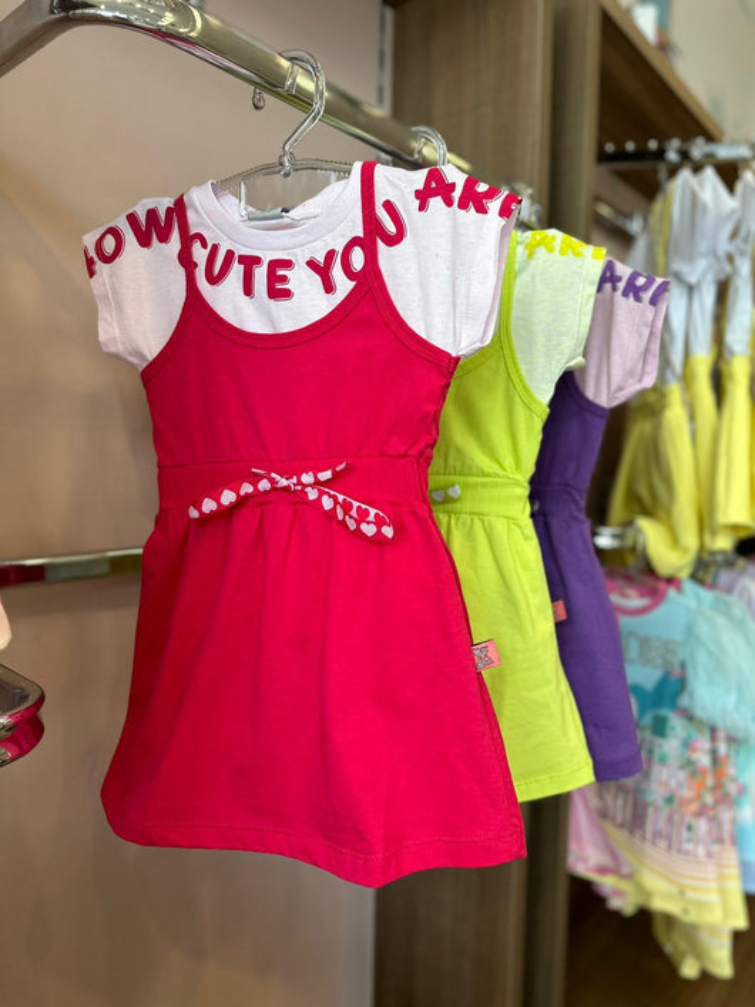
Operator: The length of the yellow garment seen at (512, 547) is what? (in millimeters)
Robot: 461 millimeters.
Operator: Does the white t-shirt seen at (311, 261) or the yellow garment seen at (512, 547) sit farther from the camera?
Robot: The yellow garment.
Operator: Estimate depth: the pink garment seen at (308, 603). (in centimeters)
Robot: 78.6 centimeters.
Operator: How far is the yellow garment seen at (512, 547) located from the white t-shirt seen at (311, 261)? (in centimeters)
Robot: 29.8 centimeters.
